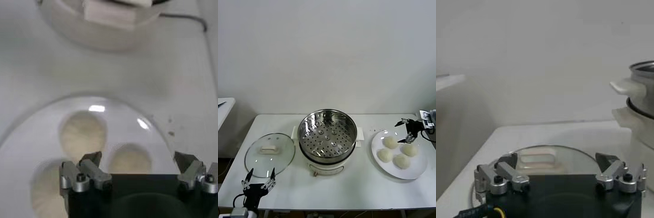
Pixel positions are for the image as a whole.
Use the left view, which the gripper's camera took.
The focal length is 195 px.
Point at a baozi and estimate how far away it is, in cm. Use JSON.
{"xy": [128, 159], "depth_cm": 36.1}
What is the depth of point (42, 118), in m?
0.331
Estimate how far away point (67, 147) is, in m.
0.336
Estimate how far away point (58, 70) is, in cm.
36.0
